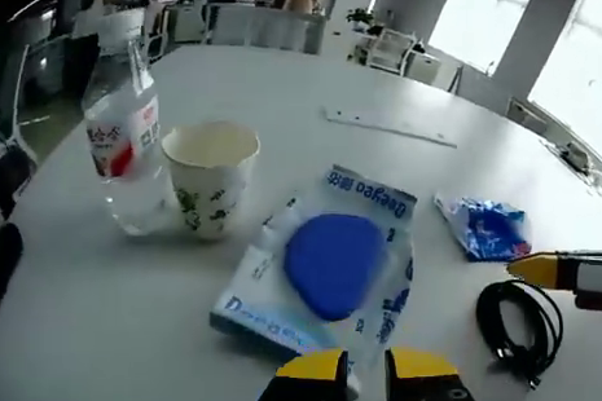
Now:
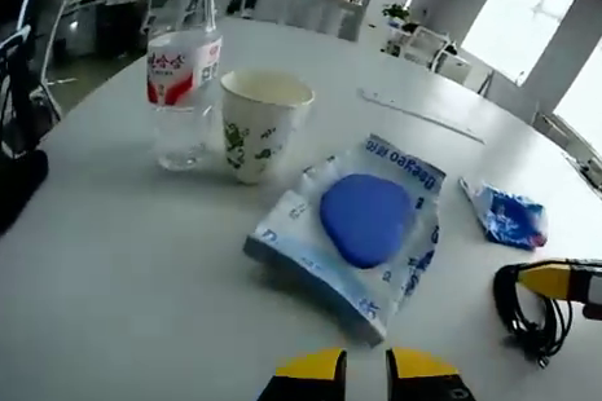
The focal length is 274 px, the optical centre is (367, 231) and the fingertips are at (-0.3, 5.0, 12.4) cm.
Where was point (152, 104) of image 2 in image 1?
[100, 176]
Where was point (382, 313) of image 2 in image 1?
[357, 367]
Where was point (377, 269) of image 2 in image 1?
[349, 319]
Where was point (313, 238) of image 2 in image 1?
[280, 296]
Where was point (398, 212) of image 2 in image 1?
[367, 250]
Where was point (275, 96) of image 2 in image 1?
[218, 156]
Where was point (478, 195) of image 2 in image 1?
[454, 214]
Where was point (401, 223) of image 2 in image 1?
[372, 262]
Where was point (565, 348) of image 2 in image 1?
[558, 358]
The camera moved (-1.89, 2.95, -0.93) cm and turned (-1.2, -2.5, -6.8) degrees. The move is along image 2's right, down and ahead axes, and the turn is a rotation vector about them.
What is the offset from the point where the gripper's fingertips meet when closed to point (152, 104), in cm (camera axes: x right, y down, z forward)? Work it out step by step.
Same point in image 1: (100, 176)
Lens distortion: too large to triangulate
Depth ≈ 13.7 cm
Right of the camera ≈ -15.7 cm
Down from the camera ≈ -9.3 cm
From the fingertips = (right, down, depth) - fingertips = (-15.7, -9.3, 13.7) - (-0.3, 5.0, 12.4) = (-15.4, -14.3, 1.3) cm
Between the fingers? no
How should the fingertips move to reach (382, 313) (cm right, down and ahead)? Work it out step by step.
Same point in image 1: (357, 367)
Lens distortion: too large to triangulate
Depth ≈ 16.9 cm
Right of the camera ≈ 1.0 cm
Down from the camera ≈ 5.2 cm
From the fingertips = (right, down, depth) - fingertips = (1.0, 5.2, 16.9) - (-0.3, 5.0, 12.4) = (1.3, 0.2, 4.5) cm
Between the fingers? no
